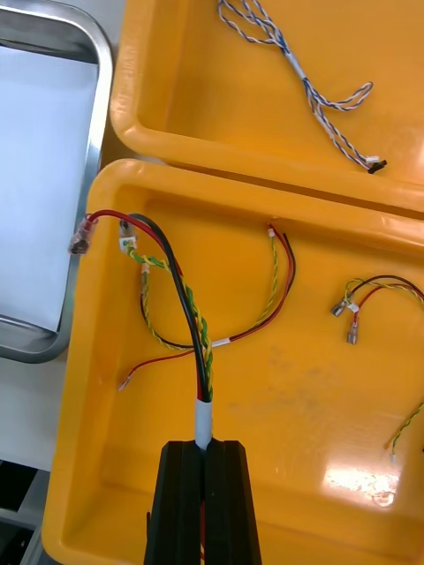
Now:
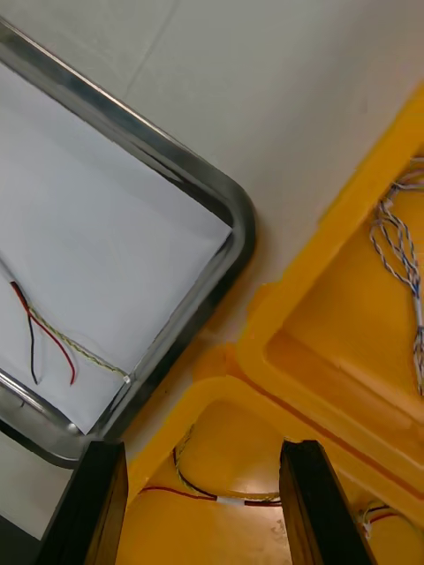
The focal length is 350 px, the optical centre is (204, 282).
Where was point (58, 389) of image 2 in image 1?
[17, 299]
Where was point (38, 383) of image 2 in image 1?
out of view
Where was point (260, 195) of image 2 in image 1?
[112, 29]
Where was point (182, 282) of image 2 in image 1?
[80, 140]
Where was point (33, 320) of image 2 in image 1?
out of view
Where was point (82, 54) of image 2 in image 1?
out of view
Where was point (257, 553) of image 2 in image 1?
[268, 392]
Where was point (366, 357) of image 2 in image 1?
[272, 135]
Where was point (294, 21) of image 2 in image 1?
out of view
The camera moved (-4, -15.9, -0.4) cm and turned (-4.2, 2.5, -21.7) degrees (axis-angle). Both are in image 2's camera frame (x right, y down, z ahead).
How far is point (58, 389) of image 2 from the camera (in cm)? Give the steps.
Match in image 1: (17, 299)
Lens distortion: small
Corrected for the turn = (17, 299) rotated by (4.2, -2.5, 21.7) degrees = (8, 199)
Disparity in y = 199 - 389 = -190 px
Pixels from centre = 199 - 282 = -83 px
Depth = (focal length * move down - pixels from centre * move ahead) / disparity = (350 * (-15.9) - (-83) * (-0.4)) / (-190) = (-5565 - 33.2) / (-190) = -5598.2 / (-190) = 29.5 cm
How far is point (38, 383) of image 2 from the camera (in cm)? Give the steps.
Match in image 1: out of view, so can't triangulate
Depth by eye: about 29.3 cm
